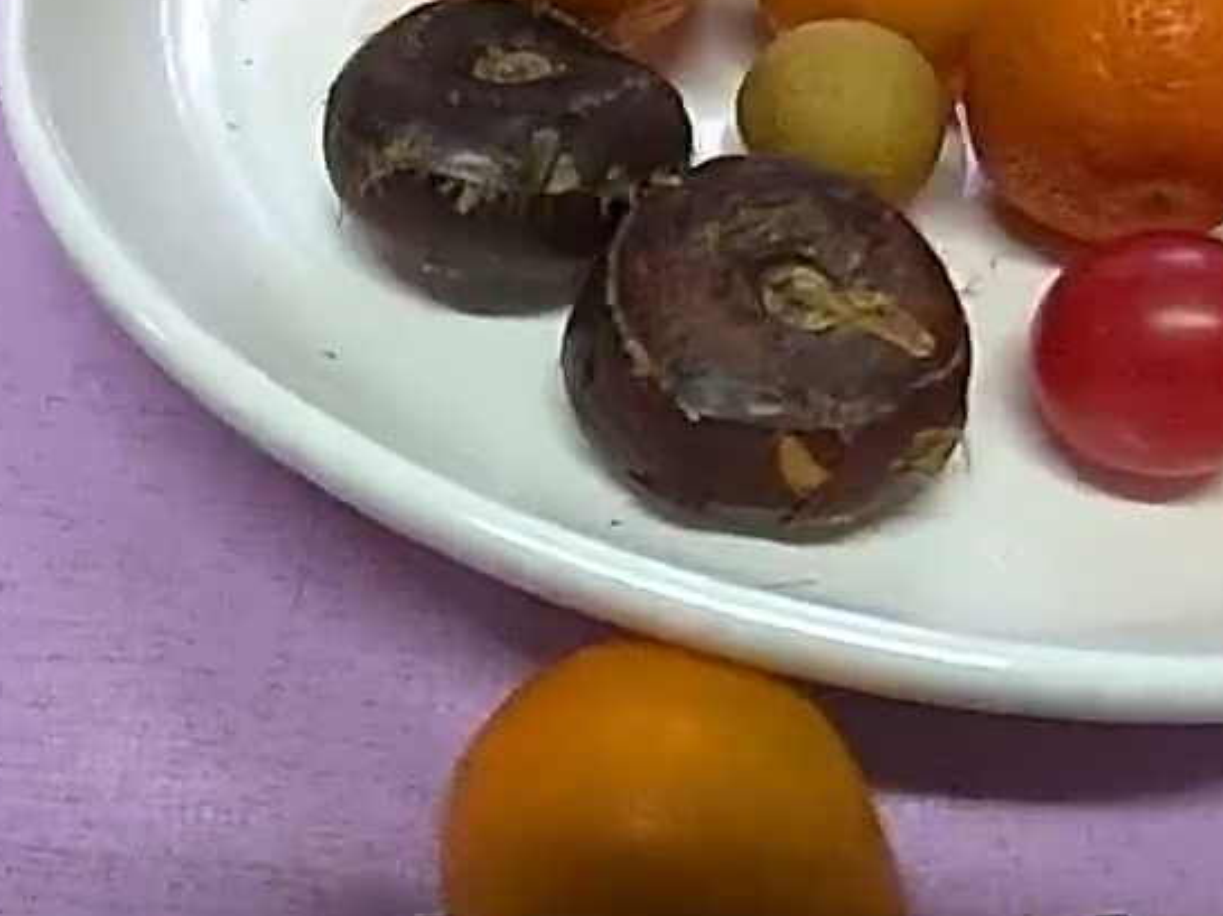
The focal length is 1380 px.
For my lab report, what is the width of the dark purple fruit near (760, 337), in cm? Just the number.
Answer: 3.9
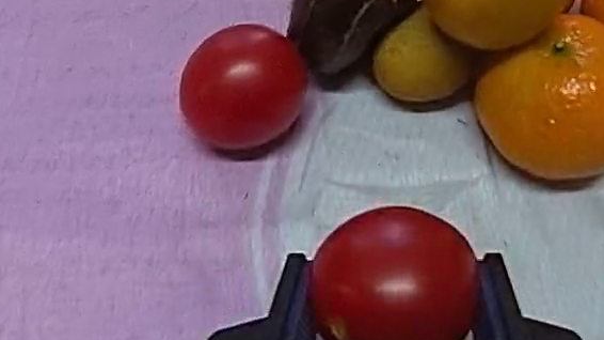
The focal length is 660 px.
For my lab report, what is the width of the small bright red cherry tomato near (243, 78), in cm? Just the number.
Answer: 3.0
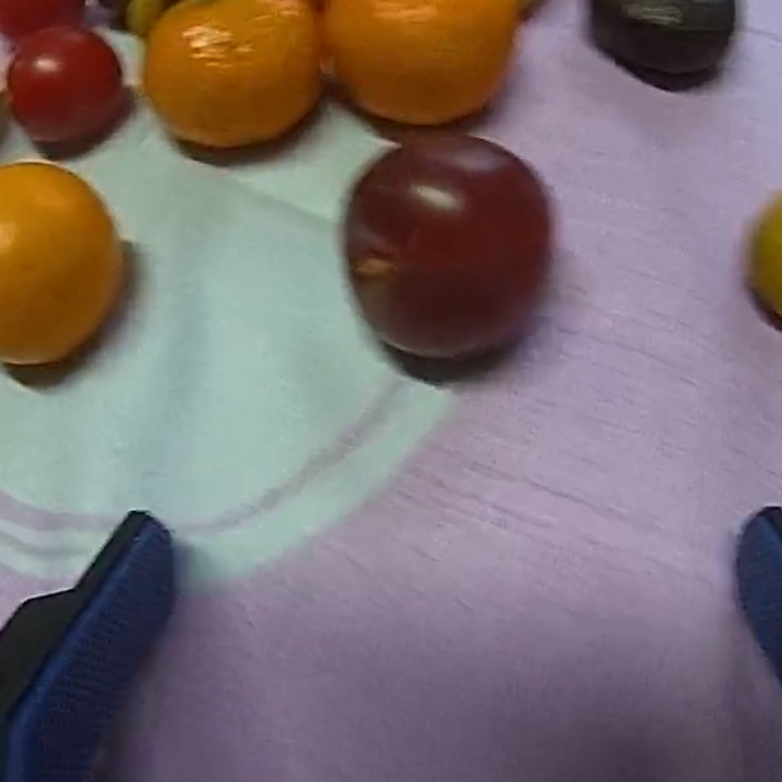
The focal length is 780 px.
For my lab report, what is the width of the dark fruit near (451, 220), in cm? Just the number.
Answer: 3.5
